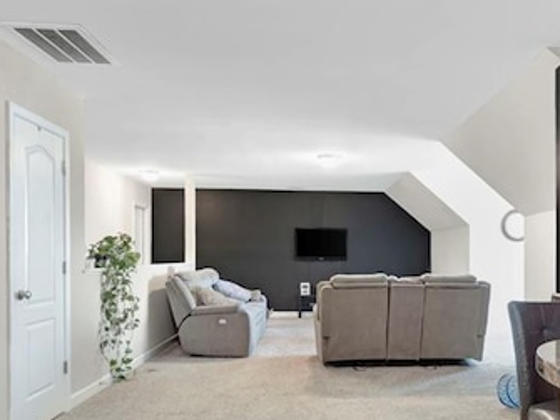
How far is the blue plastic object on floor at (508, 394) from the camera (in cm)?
386.9
